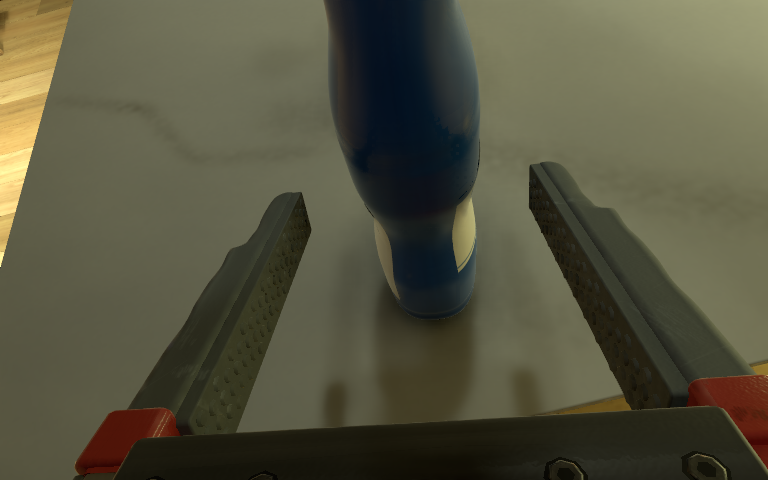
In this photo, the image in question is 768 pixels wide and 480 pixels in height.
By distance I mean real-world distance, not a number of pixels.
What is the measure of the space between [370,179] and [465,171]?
0.031m

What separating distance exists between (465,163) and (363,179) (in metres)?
0.033

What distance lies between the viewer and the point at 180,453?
63 millimetres

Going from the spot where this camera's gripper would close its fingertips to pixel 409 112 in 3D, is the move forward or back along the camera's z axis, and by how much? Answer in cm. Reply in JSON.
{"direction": "back", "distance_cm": 4.3}

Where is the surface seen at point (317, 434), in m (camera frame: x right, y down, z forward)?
(-0.009, 0.027, 0.063)

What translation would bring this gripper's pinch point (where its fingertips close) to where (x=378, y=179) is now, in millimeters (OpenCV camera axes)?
(-13, -4, -25)

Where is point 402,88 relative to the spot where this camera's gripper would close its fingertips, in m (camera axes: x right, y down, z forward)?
(-0.006, -0.025, -0.047)

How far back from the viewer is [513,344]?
241 mm

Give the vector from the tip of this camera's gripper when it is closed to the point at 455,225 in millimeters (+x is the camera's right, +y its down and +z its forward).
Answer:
(17, 9, 12)

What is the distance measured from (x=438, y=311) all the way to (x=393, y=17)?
0.521 ft

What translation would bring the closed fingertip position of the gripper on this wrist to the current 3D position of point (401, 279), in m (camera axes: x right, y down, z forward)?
(-0.003, 0.033, 0.044)

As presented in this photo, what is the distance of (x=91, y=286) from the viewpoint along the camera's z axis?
11.91 inches

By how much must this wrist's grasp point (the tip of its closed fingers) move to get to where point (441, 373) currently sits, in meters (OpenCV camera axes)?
(0.019, 0.085, 0.072)

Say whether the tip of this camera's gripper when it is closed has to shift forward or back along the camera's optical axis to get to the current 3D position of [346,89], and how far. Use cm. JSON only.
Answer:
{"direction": "back", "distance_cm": 4.1}

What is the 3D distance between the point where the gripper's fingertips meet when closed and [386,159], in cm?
3.6

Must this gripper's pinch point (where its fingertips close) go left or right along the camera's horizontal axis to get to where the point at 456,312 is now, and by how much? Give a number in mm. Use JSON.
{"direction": "right", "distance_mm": 28}

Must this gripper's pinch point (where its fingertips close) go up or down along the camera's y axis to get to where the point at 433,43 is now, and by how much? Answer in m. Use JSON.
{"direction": "up", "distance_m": 0.035}

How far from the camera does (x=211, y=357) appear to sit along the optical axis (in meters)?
0.096

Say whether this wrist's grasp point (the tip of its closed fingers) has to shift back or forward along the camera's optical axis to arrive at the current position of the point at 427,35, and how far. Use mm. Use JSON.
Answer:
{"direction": "back", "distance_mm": 53}

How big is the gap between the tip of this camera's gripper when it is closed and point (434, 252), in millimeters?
34
